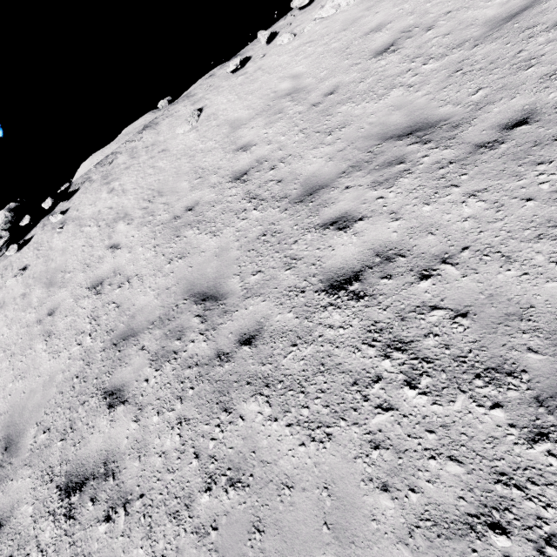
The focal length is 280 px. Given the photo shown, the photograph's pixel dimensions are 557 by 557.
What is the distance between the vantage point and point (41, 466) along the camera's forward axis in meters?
3.92

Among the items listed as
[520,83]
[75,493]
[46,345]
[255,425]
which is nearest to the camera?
[255,425]

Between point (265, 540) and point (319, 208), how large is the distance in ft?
12.8

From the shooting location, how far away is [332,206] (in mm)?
4238

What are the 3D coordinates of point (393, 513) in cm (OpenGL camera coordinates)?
(77, -157, -186)

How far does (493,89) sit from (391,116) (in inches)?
58.0

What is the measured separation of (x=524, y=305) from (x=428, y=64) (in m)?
5.16

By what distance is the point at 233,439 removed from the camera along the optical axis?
2.77m

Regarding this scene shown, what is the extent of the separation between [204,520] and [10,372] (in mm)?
6262

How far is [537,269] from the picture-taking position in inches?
89.7

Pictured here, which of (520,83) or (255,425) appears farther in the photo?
(520,83)

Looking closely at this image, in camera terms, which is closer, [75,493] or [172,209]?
[75,493]

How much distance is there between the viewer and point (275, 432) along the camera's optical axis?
2.61 metres

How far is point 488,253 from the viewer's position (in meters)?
2.56

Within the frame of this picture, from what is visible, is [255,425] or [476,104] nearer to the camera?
[255,425]

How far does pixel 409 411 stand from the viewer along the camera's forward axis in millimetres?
2176

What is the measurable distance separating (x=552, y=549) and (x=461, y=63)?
6.09 meters

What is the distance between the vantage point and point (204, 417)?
3096 millimetres

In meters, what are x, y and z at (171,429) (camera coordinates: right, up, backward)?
(-1.24, -1.74, -3.22)

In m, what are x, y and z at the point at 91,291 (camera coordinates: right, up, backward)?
(-4.25, -0.31, -6.34)

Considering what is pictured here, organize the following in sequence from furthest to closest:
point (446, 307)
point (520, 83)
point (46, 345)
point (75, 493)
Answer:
point (46, 345), point (520, 83), point (75, 493), point (446, 307)

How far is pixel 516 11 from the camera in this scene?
4.50 m

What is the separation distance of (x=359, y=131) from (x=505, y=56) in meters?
2.19
